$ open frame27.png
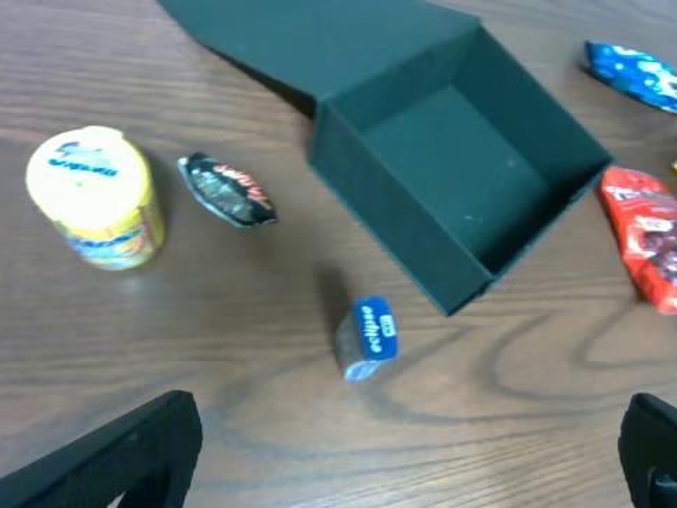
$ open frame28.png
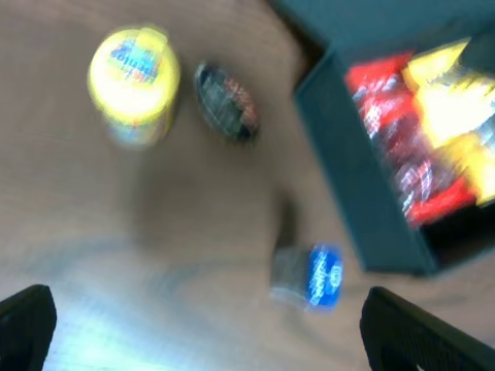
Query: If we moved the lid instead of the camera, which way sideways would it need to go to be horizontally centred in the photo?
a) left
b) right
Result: b) right
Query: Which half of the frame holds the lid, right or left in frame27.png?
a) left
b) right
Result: a) left
